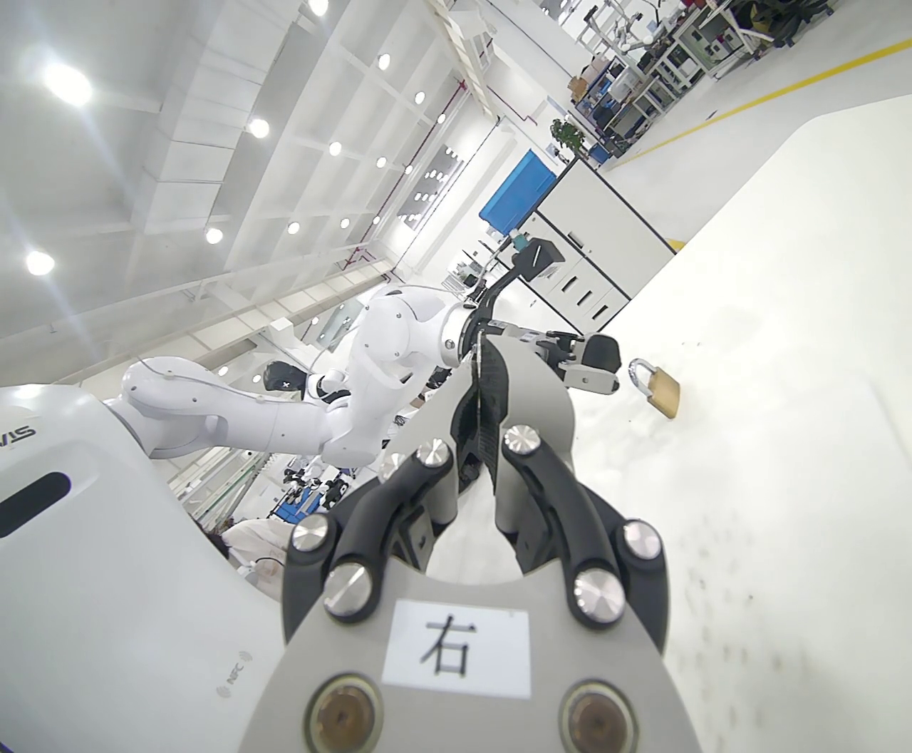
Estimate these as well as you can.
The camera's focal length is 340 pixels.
Q1. If this image were projected onto a see-through screen, is the brass padlock on the left or right for viewers behind the screen?
A1. Left.

Q2. To slide the brass padlock away from the centre of the photo, which side of it should you push on, left or right?
A2. Left.

